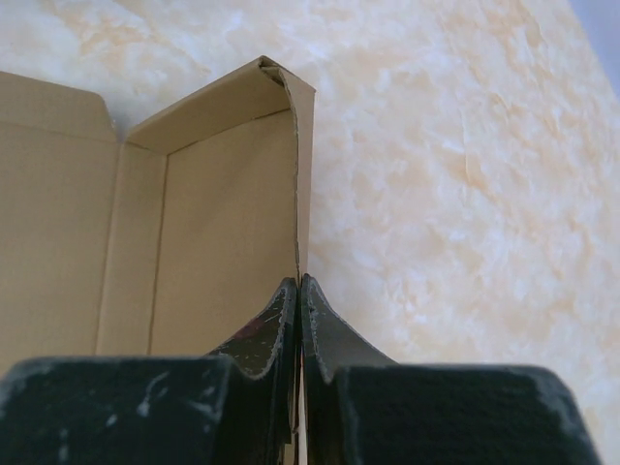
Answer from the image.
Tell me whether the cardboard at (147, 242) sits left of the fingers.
Yep.
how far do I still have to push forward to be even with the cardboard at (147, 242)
2.7 inches.
